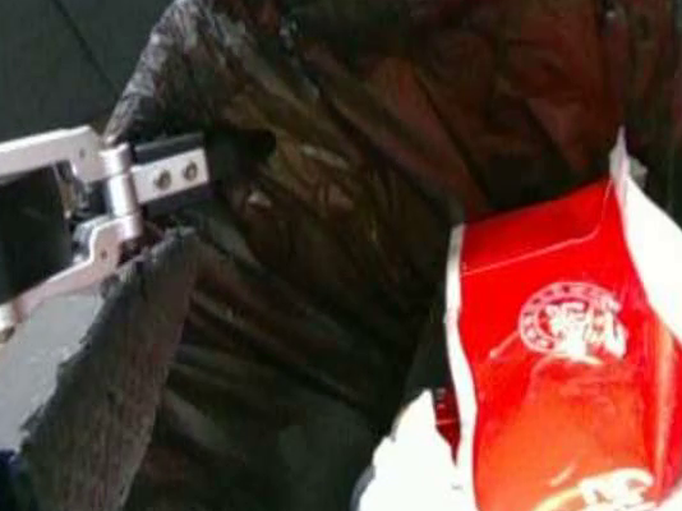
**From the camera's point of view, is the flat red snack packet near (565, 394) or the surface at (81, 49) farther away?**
the surface at (81, 49)

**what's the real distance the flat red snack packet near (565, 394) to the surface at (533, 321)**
27 millimetres

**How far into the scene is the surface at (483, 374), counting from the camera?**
235 millimetres

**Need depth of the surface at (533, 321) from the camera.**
236 millimetres

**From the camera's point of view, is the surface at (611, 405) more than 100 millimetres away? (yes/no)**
yes

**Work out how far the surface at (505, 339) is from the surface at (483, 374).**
14 millimetres

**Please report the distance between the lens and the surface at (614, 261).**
231 millimetres

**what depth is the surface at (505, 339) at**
238 millimetres

